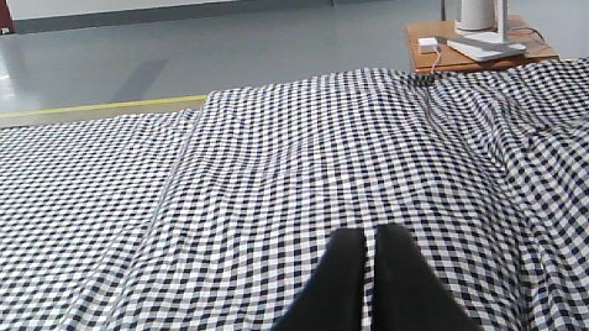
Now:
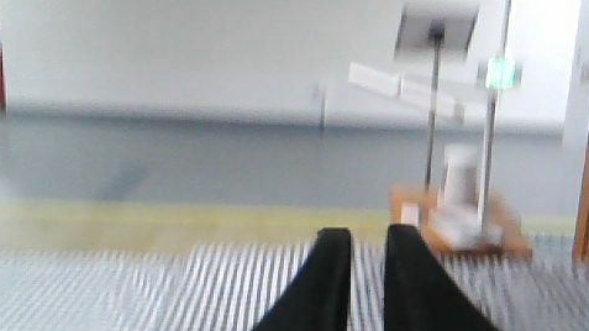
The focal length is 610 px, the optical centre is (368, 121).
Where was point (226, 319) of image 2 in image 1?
[252, 135]
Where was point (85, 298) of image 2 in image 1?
[111, 146]
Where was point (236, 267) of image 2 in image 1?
[255, 97]
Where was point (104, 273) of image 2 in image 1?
[126, 125]
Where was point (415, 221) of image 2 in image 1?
[434, 44]
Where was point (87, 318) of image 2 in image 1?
[115, 160]
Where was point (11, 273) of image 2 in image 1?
[35, 137]
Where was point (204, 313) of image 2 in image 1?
[228, 135]
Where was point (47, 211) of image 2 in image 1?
[72, 111]
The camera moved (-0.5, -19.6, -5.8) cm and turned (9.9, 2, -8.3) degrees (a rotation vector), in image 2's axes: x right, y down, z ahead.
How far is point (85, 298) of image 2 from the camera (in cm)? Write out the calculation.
Same point in image 1: (111, 146)
Lens distortion: small
Without the rotation = (111, 146) rotated by (-9.9, -2, 8.3) degrees = (72, 214)
Shift in y = 214 − 298 = -84 px
Pixels from centre = 214 − 121 = 93 px
Depth = (focal length × move down − pixels from centre × move ahead) ÷ shift = (610 × (-19.6) − 93 × (-5.8)) ÷ (-84) = (-11956 − (-539.4)) ÷ (-84) = -11416.6 ÷ (-84) = 135.9 cm
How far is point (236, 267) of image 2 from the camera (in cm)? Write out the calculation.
Same point in image 1: (255, 97)
Lens distortion: small
Without the rotation = (255, 97) rotated by (-9.9, -2, 8.3) degrees = (229, 185)
Shift in y = 185 − 267 = -82 px
Pixels from centre = 185 − 121 = 64 px
Depth = (focal length × move down − pixels from centre × move ahead) ÷ shift = (610 × (-19.6) − 64 × (-5.8)) ÷ (-82) = (-11956 − (-371.2)) ÷ (-82) = -11584.8 ÷ (-82) = 141.3 cm
